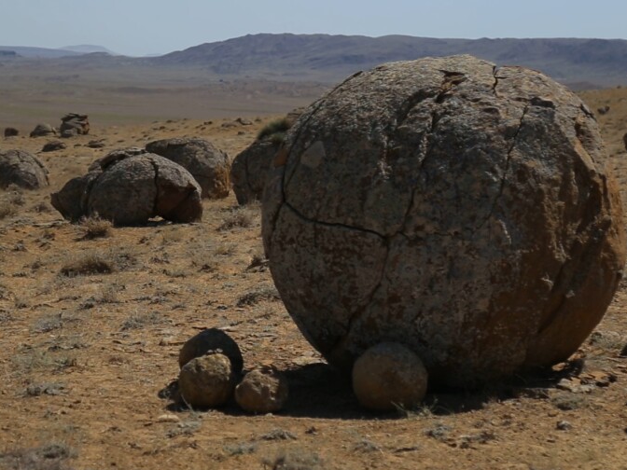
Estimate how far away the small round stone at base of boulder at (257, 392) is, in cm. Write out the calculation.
Opposite edges: (234, 390), (288, 390)
Physical size ≈ 35.5 cm
Size in the image = 288 - 234 = 54 px
Focal length ≈ 950 px
Distance = focal length × physical size / size in the image = 950 × 35.5 / 54 = 624.5 cm
